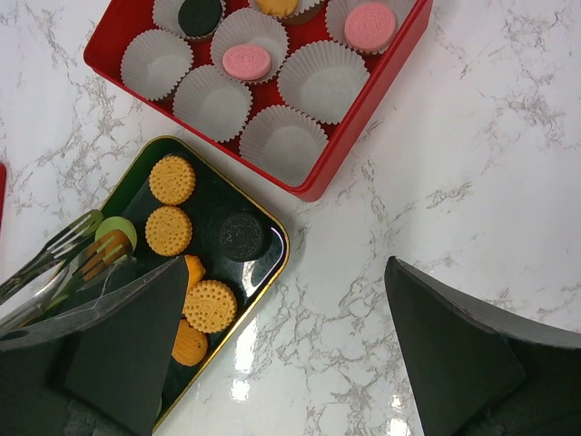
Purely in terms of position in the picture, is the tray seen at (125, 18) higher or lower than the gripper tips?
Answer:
higher
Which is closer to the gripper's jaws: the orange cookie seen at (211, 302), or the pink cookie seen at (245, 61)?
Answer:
orange cookie
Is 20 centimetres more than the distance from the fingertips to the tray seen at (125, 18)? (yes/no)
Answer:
no
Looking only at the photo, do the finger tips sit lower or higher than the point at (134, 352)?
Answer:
higher
